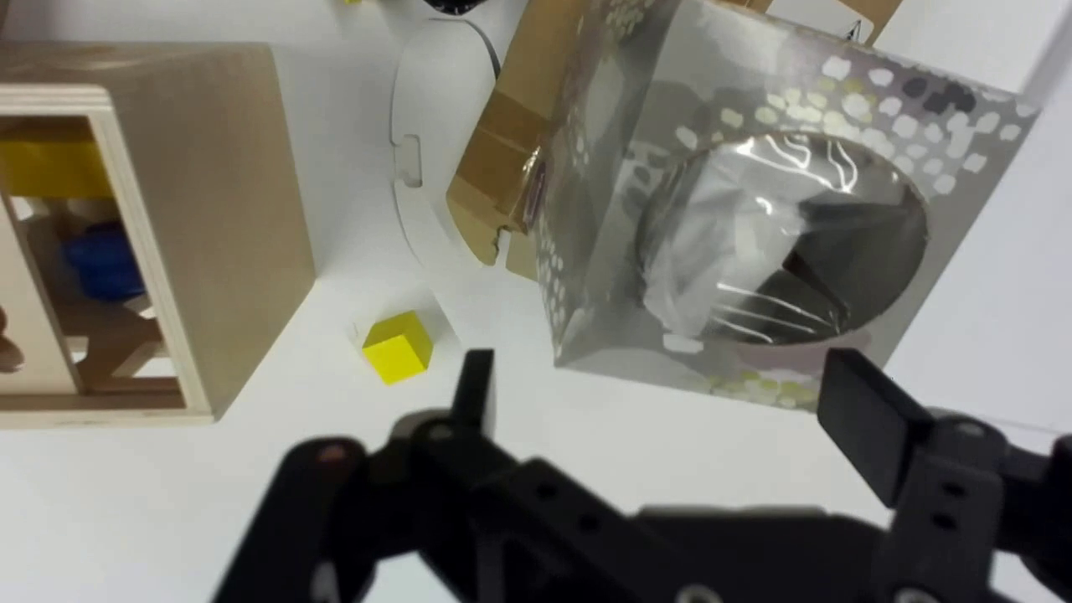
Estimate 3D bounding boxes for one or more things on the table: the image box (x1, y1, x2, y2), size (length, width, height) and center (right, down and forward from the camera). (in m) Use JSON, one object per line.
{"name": "yellow cube", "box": [362, 312, 433, 385], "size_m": [0.032, 0.031, 0.029], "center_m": [-0.084, 0.026, 0.382]}

